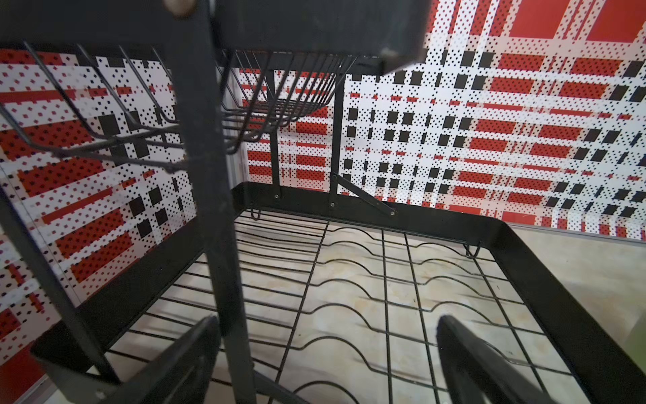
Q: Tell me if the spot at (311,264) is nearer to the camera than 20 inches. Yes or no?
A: yes
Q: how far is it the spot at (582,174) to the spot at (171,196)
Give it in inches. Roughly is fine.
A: Estimated: 31 inches.
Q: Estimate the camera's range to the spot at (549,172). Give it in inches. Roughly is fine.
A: 18 inches from the camera.
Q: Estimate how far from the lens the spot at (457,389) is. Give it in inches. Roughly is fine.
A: Maybe 3 inches.
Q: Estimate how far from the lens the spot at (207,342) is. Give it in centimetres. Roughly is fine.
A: 9 centimetres or so.
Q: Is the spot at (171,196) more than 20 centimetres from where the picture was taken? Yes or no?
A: yes
